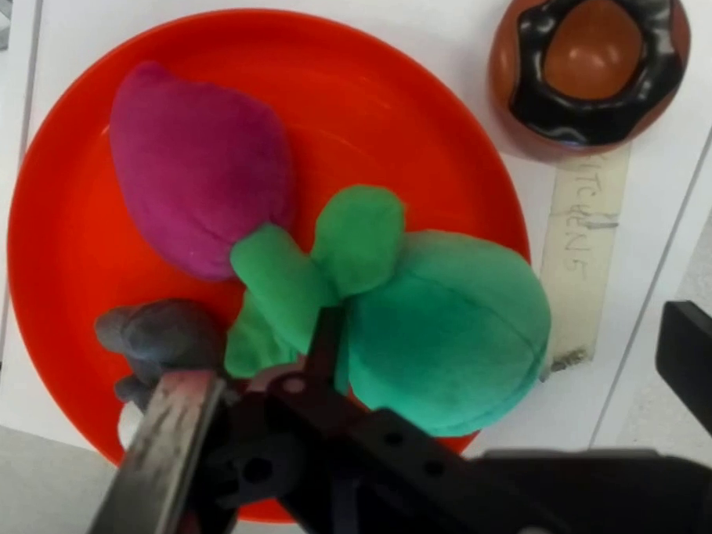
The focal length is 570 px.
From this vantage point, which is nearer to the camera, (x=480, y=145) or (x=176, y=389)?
(x=176, y=389)

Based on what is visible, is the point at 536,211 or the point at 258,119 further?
the point at 536,211

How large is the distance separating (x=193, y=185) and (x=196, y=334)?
0.054m

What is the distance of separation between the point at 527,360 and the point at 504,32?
0.333 feet

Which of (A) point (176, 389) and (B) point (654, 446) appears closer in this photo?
(A) point (176, 389)

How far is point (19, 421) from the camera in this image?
255 mm

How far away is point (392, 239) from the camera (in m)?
0.161

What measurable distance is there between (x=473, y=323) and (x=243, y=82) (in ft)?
0.394

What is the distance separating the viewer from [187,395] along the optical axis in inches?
4.33

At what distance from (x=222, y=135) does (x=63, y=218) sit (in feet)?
0.273

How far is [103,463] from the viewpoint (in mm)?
1274

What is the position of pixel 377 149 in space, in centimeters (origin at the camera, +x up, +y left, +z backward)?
(4.3, -0.8, -21.0)

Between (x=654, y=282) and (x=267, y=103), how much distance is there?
0.516ft

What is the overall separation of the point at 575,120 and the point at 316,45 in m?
0.090

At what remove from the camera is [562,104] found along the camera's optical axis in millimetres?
174

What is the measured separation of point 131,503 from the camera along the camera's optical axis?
0.284 feet

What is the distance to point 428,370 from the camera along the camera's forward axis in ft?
0.521

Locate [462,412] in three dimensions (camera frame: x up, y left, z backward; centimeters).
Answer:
(-4.2, -3.1, -16.3)

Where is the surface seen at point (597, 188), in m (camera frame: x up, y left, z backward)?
(0.029, -0.088, -0.204)

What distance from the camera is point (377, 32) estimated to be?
0.204 meters

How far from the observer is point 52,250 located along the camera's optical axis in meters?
0.221

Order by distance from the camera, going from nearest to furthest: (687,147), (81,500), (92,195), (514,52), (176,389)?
(176,389), (514,52), (687,147), (92,195), (81,500)

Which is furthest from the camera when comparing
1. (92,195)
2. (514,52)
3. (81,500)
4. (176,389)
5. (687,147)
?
(81,500)
